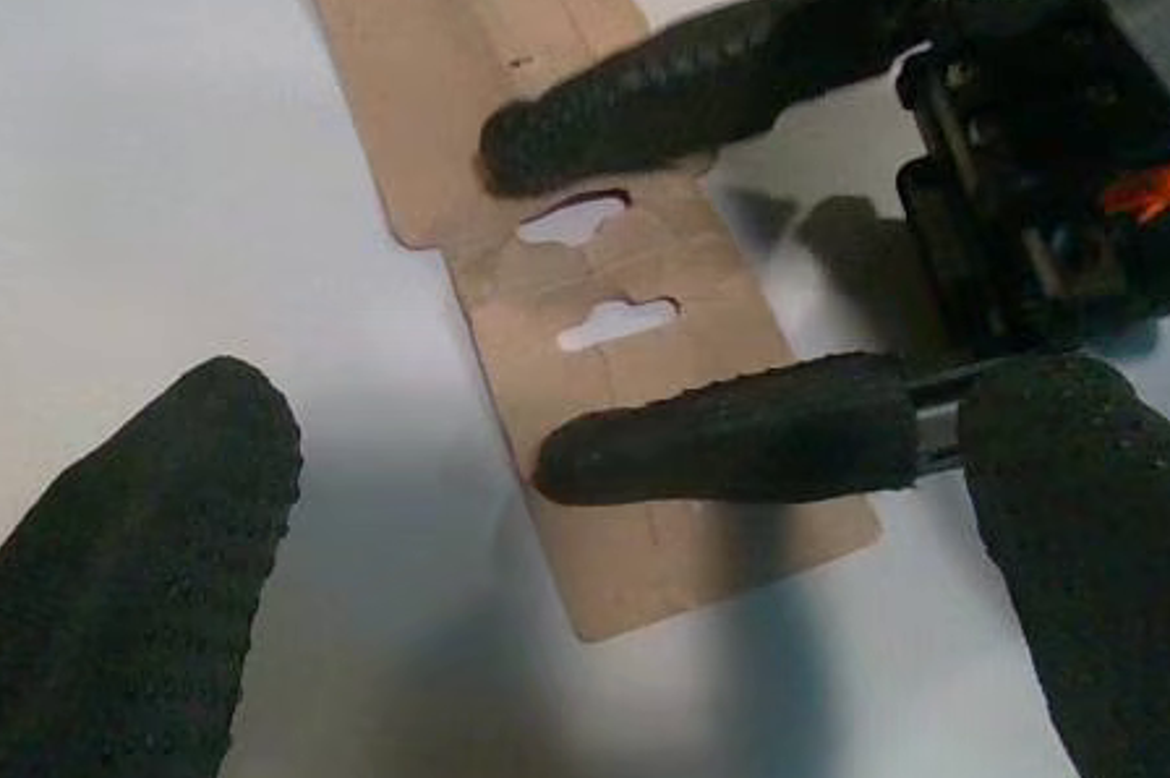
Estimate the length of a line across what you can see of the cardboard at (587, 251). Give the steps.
Real span ≈ 5.0 cm
Opposite edges: (462, 308), (702, 199)
Span in the image = sqrt((702 - 462)^2 + (308 - 199)^2) = 264 px
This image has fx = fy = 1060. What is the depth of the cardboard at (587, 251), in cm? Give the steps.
Distance = focal length * real span / span in the image = 1060 * 5.0 / 264 = 20.1 cm
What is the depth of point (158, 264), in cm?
19.3
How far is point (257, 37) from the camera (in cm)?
22.0
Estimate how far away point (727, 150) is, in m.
0.20
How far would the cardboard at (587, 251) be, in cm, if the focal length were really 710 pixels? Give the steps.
Distance = focal length * real span / span in the image = 710 * 5.0 / 264 = 13.4 cm
